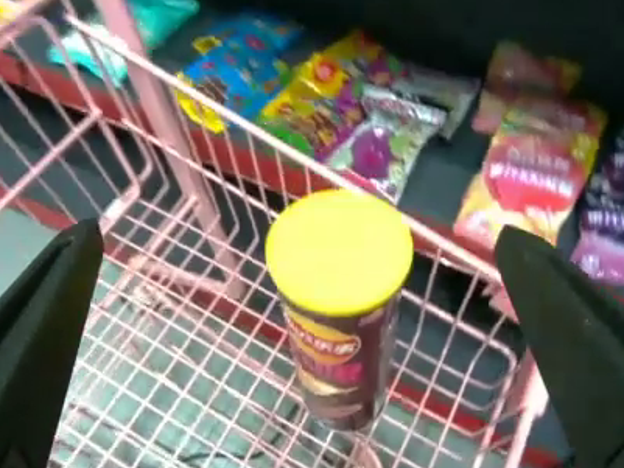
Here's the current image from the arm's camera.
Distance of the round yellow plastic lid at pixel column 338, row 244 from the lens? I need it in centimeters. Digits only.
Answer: 23.9
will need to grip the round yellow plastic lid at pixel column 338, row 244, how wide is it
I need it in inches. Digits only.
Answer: 2.6
